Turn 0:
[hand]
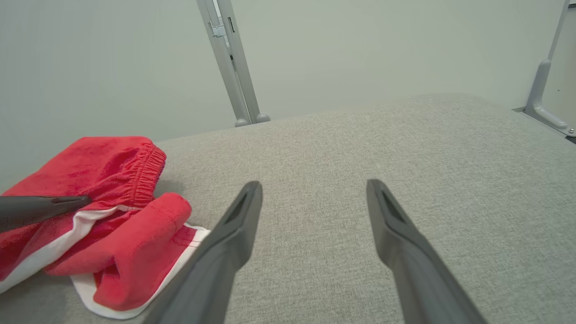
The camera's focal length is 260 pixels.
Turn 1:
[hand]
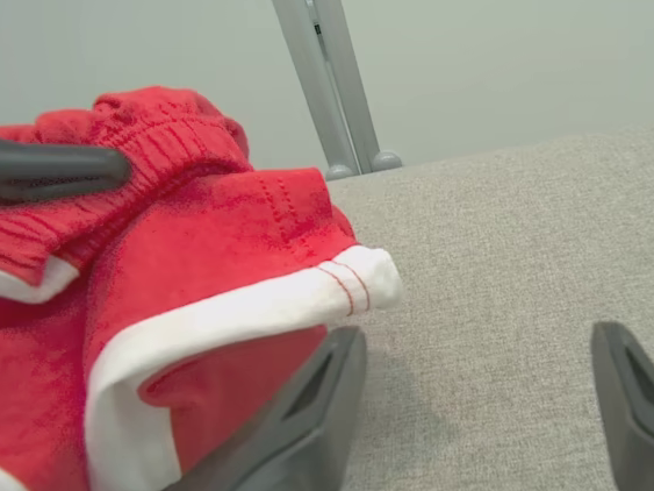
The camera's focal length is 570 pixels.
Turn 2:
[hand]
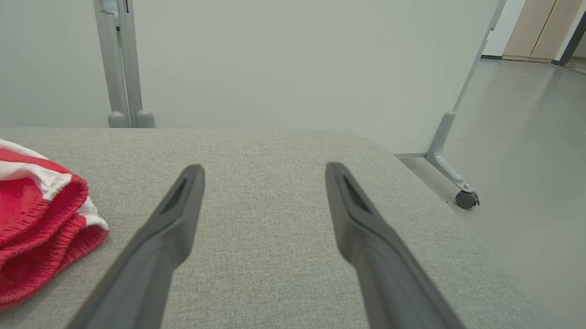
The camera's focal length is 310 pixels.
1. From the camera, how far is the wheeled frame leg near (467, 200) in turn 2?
43.2 inches
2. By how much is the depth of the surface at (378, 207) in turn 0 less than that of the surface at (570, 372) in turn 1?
4.5 inches
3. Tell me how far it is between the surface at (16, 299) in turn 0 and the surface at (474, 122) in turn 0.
21.2 inches
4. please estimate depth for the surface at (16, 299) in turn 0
9.3 inches
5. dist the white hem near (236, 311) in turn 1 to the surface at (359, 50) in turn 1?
24.2 inches
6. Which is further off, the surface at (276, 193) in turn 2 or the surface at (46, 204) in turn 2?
the surface at (276, 193) in turn 2
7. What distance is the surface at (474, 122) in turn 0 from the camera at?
13.4 inches
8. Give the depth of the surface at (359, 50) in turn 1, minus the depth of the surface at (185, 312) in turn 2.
20.0 inches
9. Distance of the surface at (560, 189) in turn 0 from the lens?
8.7 inches
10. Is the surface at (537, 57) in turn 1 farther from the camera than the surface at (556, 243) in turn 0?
yep
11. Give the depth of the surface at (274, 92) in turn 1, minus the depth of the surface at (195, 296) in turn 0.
26.5 inches
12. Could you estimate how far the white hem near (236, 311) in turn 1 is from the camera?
6.2 inches
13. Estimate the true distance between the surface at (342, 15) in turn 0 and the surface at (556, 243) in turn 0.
25.0 inches
